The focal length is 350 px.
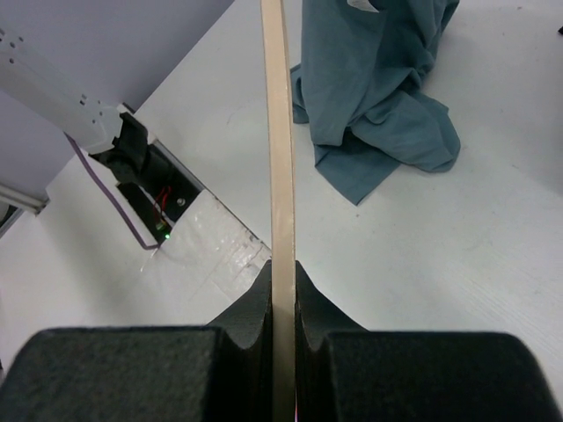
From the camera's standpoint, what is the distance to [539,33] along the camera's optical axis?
1.498ft

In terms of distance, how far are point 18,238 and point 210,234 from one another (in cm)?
54.5

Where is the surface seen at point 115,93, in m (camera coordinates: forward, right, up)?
(0.782, -0.394, 0.280)

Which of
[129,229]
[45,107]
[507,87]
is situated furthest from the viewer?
[129,229]

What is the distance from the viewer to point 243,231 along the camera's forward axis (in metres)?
0.529

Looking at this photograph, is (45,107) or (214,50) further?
(214,50)

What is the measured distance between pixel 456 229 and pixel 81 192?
733mm

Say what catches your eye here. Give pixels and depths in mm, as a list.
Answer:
- broad curved hook (279, 132): 105 mm

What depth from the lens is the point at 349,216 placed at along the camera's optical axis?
0.471 metres

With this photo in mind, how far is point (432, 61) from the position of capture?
0.442 m

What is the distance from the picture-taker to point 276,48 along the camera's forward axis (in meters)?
0.111

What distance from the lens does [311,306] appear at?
0.095 metres

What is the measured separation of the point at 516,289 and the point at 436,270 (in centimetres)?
8.1

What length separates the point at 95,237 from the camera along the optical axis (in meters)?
0.669

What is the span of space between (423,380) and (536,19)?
611 mm

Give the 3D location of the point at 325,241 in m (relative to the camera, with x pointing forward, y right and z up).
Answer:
(0.473, 0.051, -0.034)

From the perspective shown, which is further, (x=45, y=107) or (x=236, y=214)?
(x=236, y=214)

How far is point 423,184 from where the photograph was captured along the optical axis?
0.446 metres
